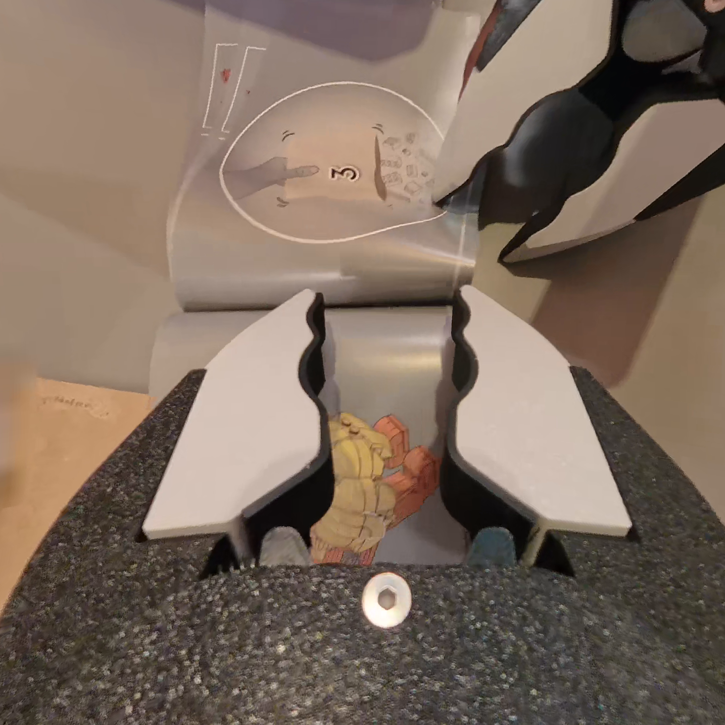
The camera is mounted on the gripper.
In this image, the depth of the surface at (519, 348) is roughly 9.5 cm.
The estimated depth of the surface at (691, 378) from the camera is 17.6 cm.
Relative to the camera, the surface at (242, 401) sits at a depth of 8.7 cm.
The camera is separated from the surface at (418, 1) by 20.1 cm.
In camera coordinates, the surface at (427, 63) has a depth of 19.8 cm.
